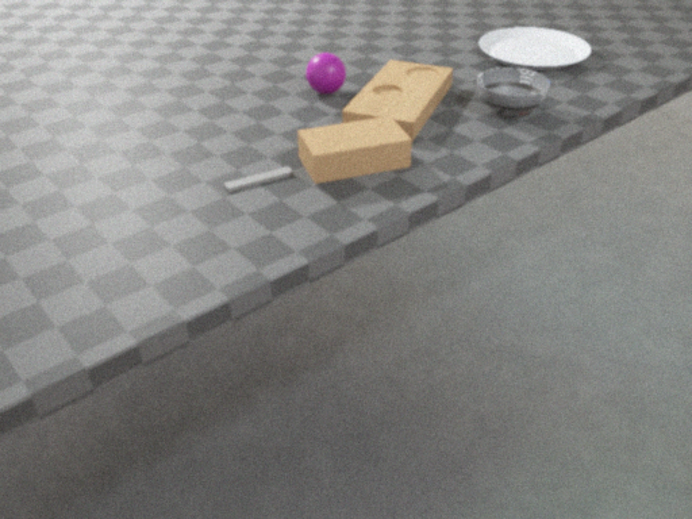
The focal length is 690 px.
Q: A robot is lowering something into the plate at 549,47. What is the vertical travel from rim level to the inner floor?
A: 0.012 m
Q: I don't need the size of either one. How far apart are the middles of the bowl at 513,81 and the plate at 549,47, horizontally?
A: 0.223 m
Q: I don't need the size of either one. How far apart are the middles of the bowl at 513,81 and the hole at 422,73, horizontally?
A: 0.134 m
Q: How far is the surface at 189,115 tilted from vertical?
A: 90°
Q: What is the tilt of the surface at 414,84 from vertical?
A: 87°
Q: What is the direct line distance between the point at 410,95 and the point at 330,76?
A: 0.117 m
